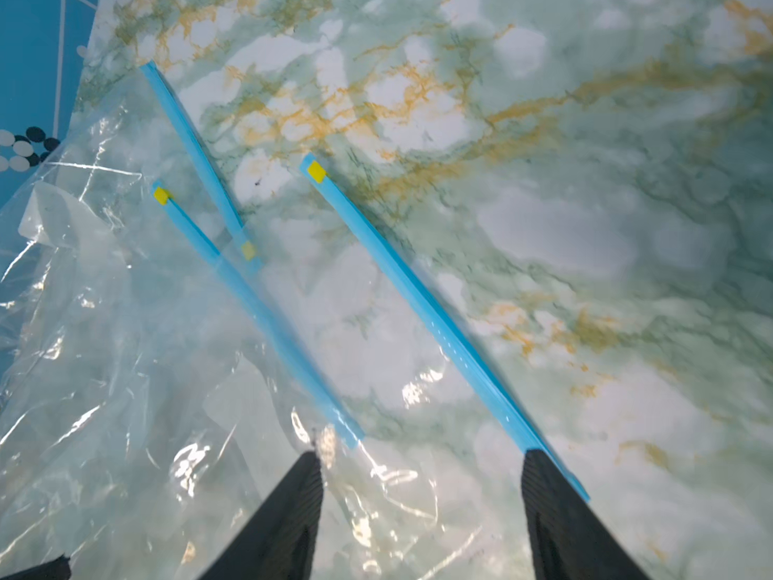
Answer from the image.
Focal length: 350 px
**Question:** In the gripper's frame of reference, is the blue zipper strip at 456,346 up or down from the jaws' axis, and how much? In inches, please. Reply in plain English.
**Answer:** For the arm to point straight at the blue zipper strip at 456,346, its up/down shift in the gripper frame is 1.6 inches down.

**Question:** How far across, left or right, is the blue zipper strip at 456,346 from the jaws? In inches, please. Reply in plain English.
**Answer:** The lateral offset of the blue zipper strip at 456,346 from the gripper fingertips is 1.0 inches to the right.

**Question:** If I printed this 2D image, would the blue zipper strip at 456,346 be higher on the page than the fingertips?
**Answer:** Yes.

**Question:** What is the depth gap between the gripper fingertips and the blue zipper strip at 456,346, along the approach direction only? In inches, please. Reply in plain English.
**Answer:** Depth-wise, along the approach, the blue zipper strip at 456,346 lies in front of the fingers by 4.1 inches.

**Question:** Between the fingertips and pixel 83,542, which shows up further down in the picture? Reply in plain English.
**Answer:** In the picture, pixel 83,542 appears further down.

